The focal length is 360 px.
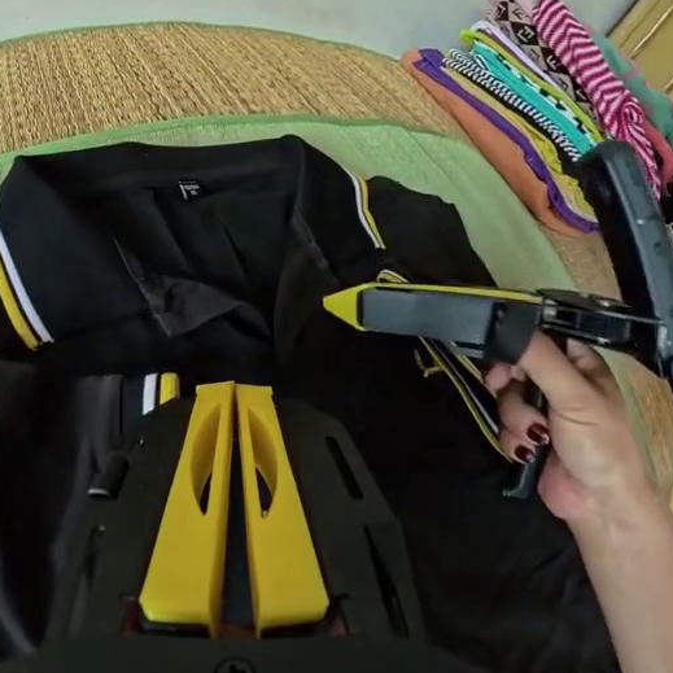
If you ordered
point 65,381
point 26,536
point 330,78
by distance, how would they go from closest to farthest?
point 26,536 → point 65,381 → point 330,78

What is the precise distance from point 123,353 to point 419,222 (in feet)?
0.876

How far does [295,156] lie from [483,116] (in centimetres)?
39.0

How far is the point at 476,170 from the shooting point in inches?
18.53

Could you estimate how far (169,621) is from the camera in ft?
0.155

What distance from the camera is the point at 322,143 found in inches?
12.61

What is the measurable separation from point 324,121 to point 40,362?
33.6cm

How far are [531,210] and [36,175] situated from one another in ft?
1.891

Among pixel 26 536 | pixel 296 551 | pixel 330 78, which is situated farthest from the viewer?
pixel 330 78

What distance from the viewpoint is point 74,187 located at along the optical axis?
0.584ft

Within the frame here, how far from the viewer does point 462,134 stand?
523mm

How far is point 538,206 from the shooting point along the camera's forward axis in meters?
0.488

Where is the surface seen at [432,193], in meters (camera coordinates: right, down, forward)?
(0.103, -0.147, 0.373)

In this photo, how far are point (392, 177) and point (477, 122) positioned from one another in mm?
285

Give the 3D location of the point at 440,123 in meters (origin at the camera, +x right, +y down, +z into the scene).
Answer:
(0.164, -0.309, 0.498)

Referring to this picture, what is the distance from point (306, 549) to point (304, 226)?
0.222 meters

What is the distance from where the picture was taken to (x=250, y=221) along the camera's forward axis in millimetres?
235

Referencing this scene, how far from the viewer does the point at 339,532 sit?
71 millimetres

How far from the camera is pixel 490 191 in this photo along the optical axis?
462 millimetres

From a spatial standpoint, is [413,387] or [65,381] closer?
[65,381]

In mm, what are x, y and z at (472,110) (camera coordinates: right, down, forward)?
(223, -343, 505)

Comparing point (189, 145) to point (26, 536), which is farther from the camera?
point (189, 145)
